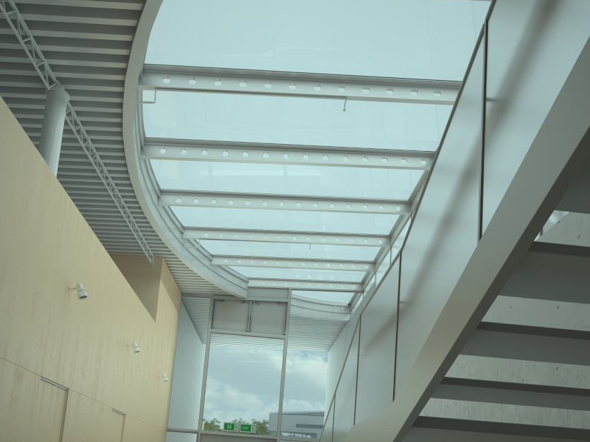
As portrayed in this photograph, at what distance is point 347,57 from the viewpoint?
7.68 metres

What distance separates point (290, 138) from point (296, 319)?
23.5ft

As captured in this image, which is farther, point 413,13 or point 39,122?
point 39,122

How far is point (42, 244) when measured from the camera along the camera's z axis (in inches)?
248

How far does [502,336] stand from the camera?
251 centimetres

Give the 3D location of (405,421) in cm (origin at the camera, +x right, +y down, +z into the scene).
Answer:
(59, 105, 304)

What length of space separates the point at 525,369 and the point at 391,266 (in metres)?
2.05

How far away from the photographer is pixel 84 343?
7.62 meters

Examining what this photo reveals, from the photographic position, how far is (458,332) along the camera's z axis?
2391 mm

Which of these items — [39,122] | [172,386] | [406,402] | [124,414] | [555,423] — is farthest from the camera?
[172,386]

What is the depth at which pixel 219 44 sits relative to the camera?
7.52 m

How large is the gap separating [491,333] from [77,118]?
671 cm

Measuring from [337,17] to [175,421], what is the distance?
10.6 meters

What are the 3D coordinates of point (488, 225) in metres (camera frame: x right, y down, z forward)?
(0.71, 0.02, 2.26)

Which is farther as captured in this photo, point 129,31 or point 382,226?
point 382,226

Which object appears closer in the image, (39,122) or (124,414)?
(39,122)

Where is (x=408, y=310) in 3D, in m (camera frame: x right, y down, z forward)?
(0.66, 0.50, 3.42)

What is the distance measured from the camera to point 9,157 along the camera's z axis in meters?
5.59

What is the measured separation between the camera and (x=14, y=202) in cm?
566

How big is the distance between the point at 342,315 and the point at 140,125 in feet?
27.5

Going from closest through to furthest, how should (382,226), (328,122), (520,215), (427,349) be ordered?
(520,215) → (427,349) → (328,122) → (382,226)

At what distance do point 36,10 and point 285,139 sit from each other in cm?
383

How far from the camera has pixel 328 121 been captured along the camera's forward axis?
29.3 feet
